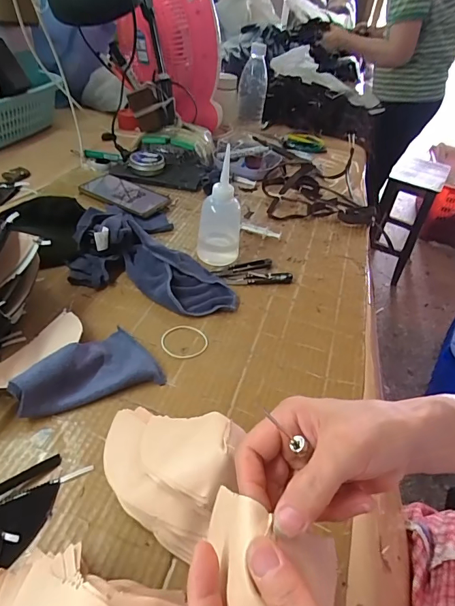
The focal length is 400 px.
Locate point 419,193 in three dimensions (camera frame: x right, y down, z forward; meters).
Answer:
(0.831, -0.477, 1.739)

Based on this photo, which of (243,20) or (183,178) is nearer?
(183,178)

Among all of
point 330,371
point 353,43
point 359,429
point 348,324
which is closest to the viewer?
point 359,429

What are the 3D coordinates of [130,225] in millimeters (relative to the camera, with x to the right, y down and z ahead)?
(-141, -113, 583)

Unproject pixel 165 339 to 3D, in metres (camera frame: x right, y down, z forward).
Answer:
(-0.077, 0.045, 0.498)

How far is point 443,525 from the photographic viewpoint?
1.322 feet

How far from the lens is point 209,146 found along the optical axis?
0.88 m

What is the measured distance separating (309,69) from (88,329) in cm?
116.1

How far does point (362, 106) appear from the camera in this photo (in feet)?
4.10

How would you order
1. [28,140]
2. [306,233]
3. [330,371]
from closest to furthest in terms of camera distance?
[330,371]
[306,233]
[28,140]

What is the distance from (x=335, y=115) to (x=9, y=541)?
4.144 feet

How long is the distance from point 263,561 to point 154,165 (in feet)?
2.45

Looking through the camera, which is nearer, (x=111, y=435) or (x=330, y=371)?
(x=111, y=435)

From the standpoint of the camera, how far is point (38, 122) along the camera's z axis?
93.1 cm

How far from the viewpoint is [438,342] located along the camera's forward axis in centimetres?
171.7

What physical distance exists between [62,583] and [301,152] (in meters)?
1.01

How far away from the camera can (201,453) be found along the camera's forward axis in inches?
12.65

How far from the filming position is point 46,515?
1.096ft

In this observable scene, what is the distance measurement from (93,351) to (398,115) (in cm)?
153.9

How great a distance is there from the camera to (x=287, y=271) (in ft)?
2.04

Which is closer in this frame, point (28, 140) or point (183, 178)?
point (183, 178)

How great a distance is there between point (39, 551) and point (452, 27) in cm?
182.1

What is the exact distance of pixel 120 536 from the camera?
328 millimetres
